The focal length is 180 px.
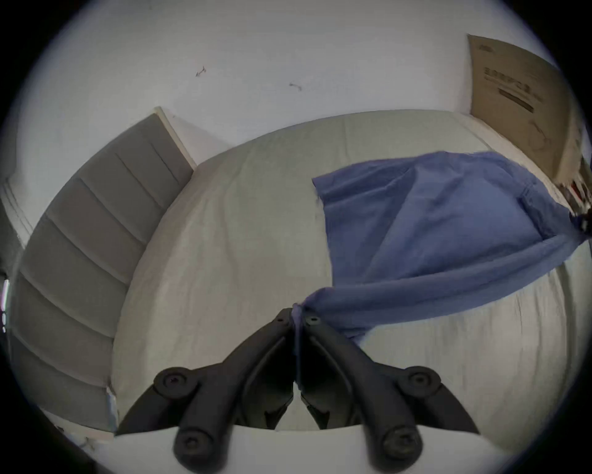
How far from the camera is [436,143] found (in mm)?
328

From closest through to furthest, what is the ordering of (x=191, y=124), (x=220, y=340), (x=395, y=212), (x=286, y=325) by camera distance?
1. (x=286, y=325)
2. (x=220, y=340)
3. (x=395, y=212)
4. (x=191, y=124)

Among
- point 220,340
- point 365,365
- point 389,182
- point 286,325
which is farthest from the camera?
point 389,182

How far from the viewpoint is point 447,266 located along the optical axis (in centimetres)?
16.1

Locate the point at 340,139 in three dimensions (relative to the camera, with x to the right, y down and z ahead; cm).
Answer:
(12.8, -28.5, 44.5)

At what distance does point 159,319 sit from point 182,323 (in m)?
0.075

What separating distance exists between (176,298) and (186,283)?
36 millimetres

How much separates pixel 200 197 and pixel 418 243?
547mm

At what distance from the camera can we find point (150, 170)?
467 mm

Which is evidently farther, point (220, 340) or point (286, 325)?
point (220, 340)

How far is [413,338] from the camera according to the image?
0.452ft

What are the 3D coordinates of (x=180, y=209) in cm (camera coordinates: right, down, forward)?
(-36.9, -8.9, 47.7)

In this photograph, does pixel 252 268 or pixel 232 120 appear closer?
pixel 252 268

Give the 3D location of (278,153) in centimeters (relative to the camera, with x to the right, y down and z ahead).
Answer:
(-5.3, -25.4, 48.8)

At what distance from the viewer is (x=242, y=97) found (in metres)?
0.533

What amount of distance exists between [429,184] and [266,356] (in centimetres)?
30.4

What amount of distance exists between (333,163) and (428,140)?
0.299 metres

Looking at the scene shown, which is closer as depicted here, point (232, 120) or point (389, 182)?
point (389, 182)

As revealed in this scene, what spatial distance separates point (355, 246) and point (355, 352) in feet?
0.574

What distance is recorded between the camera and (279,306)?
207 millimetres

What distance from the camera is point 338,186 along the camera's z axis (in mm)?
289

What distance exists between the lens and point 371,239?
0.219 metres

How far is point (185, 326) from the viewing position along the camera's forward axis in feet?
0.727
